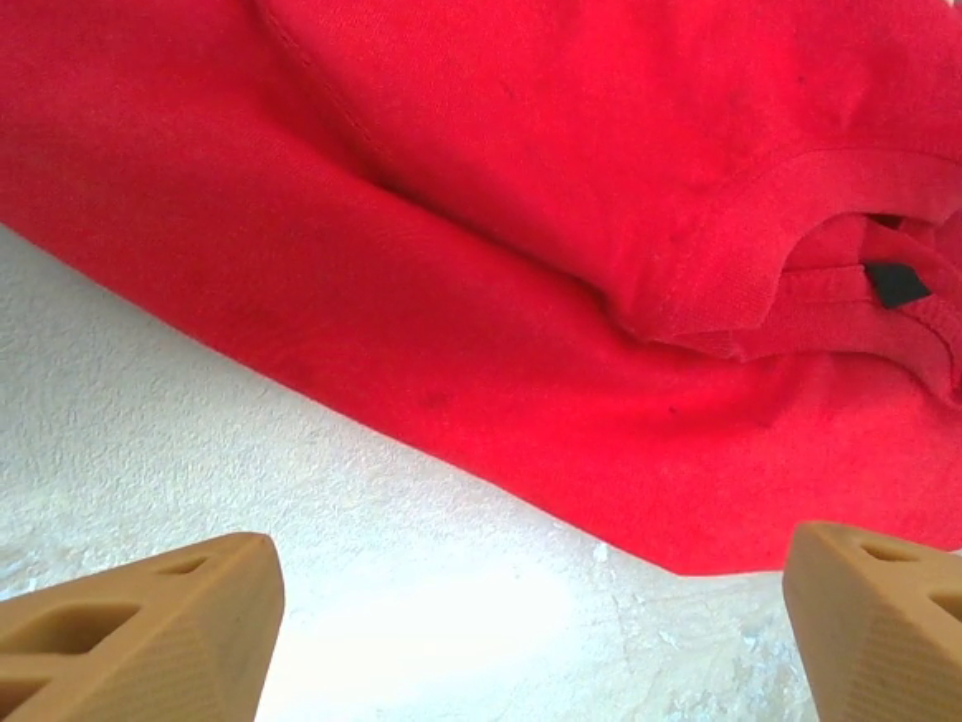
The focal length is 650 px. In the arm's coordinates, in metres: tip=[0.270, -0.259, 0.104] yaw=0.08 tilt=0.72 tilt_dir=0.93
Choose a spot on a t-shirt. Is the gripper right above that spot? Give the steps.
T-shirt: pixel (496, 177)
Spot straight below the gripper: (358, 469)
Error right in the picture ~ 0.018 m
Error up in the picture ~ 0.070 m
Picture right, in the arm's axes = (cos(yaw), sin(yaw)) = (cos(0.08), sin(0.08)) = (0.997, 0.080)
Picture up, in the arm's axes = (-sin(yaw), cos(yaw)) = (-0.080, 0.997)
Move = error right * picture right + error up * picture up = 0.018 * (0.997, 0.080) + 0.070 * (-0.080, 0.997) = (0.012, 0.071) m
Goal = tip + move = (0.270, -0.259) + (0.012, 0.071) = (0.282, -0.188) m
Distance to move = sqrt(0.012**2 + 0.071**2) = 0.072 m
Lined up (within 0.02 m)? 0.072 >= 0.02, so no
